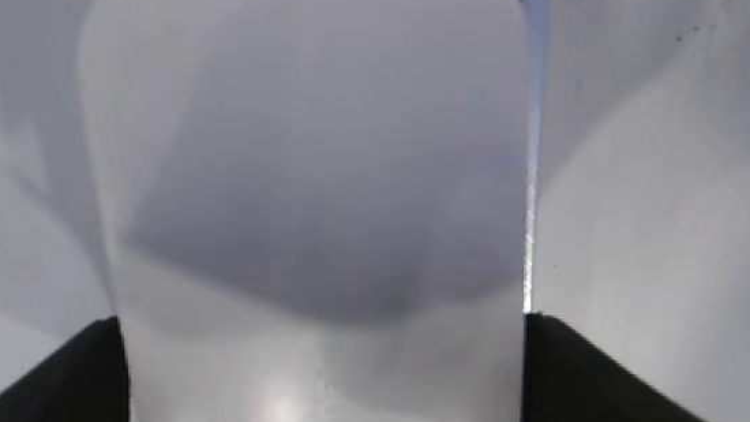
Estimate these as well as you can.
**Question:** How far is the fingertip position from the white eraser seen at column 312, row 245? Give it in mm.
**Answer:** 30 millimetres

